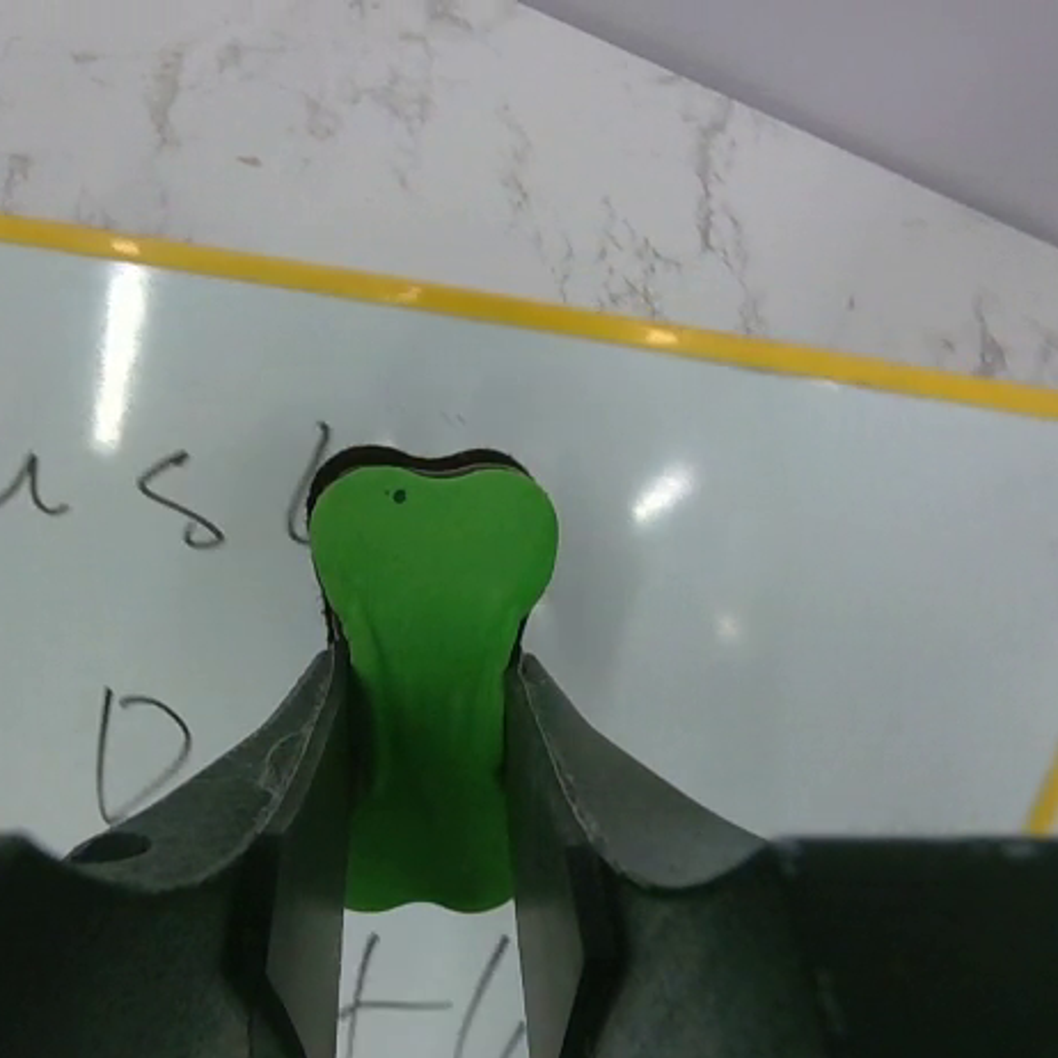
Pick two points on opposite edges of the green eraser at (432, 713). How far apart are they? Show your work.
Actual span ~ 6.7 cm
Opposite edges: (432, 461), (432, 901)
Apparent span = 901 - 461 = 440 px
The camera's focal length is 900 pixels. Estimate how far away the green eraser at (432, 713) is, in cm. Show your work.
Distance from the camera = focal length * actual span / apparent span = 900 * 6.7 / 440 = 13.7 cm
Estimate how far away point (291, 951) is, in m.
0.07
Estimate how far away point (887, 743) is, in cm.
21.7
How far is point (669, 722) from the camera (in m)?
0.22
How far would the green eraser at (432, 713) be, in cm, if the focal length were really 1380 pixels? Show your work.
Distance from the camera = focal length * actual span / apparent span = 1380 * 6.7 / 440 = 21.0 cm
